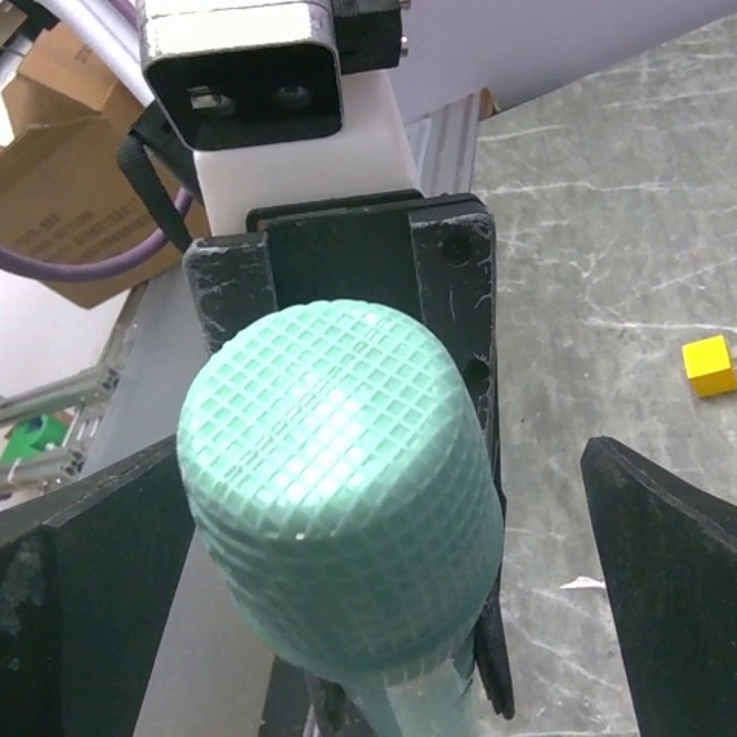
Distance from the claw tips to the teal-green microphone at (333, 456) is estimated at 0.08 m.
